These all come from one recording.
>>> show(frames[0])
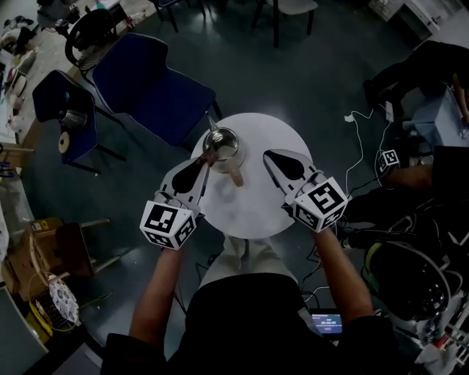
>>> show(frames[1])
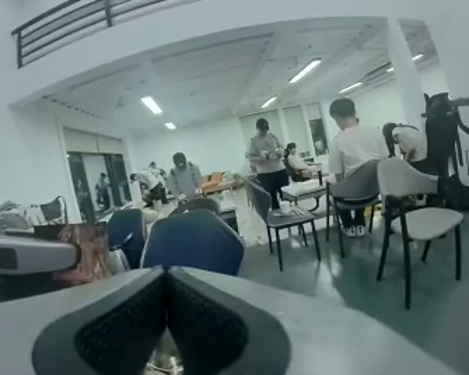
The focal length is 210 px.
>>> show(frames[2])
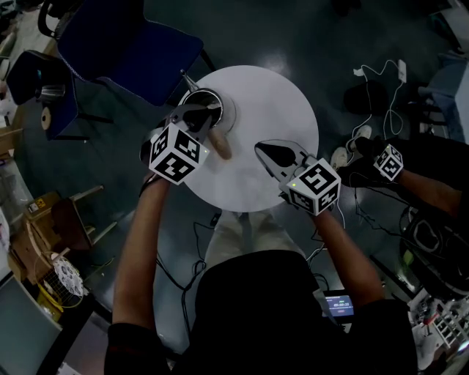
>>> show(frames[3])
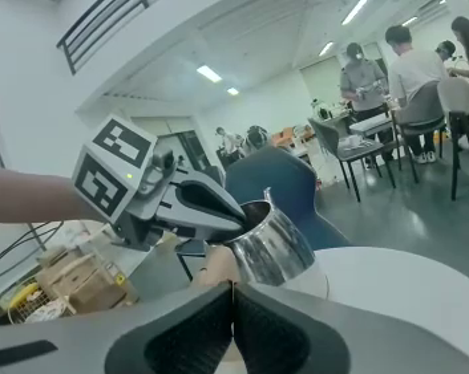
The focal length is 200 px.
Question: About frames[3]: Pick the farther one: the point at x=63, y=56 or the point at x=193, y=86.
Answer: point at x=193, y=86

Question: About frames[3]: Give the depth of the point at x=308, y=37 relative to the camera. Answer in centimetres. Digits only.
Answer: 415

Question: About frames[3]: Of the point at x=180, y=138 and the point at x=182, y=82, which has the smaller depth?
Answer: point at x=182, y=82

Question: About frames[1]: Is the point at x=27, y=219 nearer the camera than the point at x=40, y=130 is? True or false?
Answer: True

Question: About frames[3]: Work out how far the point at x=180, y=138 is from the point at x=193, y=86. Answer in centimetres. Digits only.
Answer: 140

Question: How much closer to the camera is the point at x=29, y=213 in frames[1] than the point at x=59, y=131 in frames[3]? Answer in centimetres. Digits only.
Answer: 66

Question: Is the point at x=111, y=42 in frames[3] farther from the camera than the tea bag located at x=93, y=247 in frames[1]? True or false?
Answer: True

